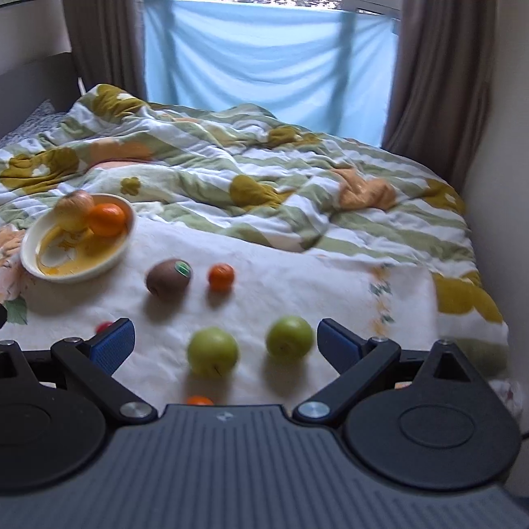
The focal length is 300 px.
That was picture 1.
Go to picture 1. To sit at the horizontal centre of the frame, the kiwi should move right.
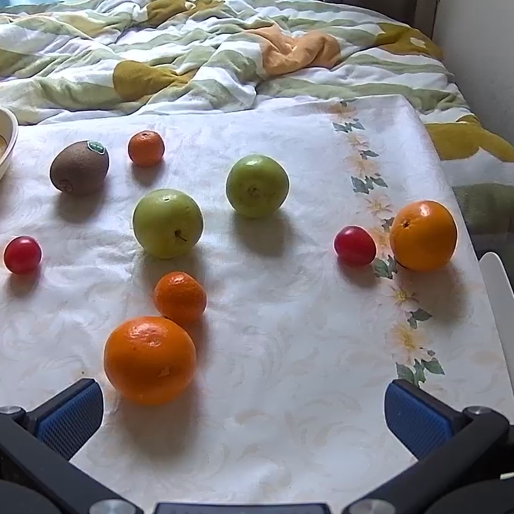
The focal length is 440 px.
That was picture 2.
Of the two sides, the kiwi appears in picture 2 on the left.
